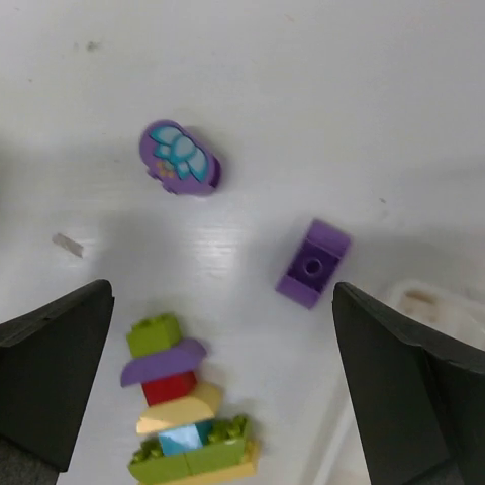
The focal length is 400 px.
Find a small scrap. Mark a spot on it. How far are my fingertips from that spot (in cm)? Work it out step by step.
Where the fingertips would meet: at (220, 290), depth ≈ 14.9 cm
Small scrap: at (68, 244), depth ≈ 33.7 cm
Ahead = object depth − fingertip depth = 33.7 − 14.9 = 18.8 cm
Right of the fingertips ≈ -13.7 cm
Down from the fingertips ≈ -1.5 cm
Straight-line distance = √(ahead² + right² + down²) = √(18.8² + (-13.7)² + (-1.5)²) = 23.3 cm
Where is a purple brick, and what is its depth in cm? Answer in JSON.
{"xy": [313, 264], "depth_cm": 28.8}
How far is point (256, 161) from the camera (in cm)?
31.1
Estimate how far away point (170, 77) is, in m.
0.320
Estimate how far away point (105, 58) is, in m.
0.328
